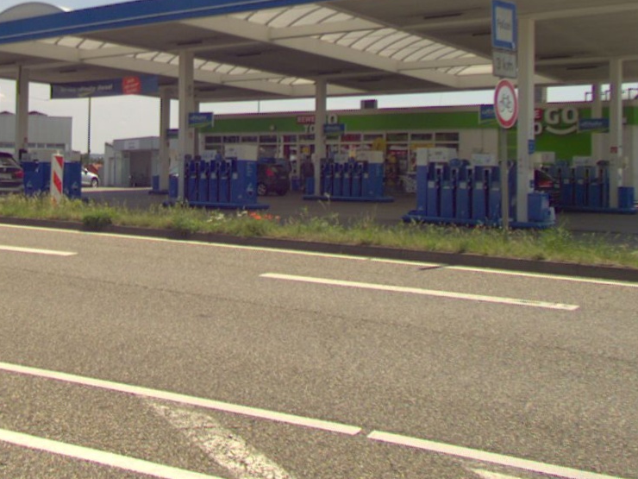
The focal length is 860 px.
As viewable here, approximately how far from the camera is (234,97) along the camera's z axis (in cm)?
4408

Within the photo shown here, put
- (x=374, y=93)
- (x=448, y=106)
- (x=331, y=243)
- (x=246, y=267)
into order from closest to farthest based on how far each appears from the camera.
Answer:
1. (x=246, y=267)
2. (x=331, y=243)
3. (x=448, y=106)
4. (x=374, y=93)

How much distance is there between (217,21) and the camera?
23.4m

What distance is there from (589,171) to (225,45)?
486 inches

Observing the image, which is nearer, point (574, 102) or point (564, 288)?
point (564, 288)

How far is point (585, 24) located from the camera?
953 inches

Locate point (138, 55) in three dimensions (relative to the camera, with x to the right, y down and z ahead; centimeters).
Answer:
(-687, -688, 3250)

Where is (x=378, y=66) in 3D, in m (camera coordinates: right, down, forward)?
(2.11, -6.04, 32.03)

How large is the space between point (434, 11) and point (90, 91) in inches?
538

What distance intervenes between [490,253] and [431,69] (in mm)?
26586

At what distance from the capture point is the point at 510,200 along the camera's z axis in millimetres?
22434

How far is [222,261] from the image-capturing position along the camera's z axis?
10.3 meters

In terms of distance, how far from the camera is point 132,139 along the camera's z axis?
190 feet

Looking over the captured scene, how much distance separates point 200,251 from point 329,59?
20.3 m

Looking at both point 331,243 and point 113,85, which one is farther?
point 113,85

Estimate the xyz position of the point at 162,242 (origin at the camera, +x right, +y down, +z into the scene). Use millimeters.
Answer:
(-2209, 77, 12217)

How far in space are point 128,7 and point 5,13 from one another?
562cm

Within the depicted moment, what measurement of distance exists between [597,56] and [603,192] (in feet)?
13.9

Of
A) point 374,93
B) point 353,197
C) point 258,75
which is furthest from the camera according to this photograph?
point 374,93

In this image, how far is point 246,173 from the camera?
2618 centimetres

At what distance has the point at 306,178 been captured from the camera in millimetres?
40344

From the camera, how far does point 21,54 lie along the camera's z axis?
28.1 meters

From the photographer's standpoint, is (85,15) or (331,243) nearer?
(331,243)
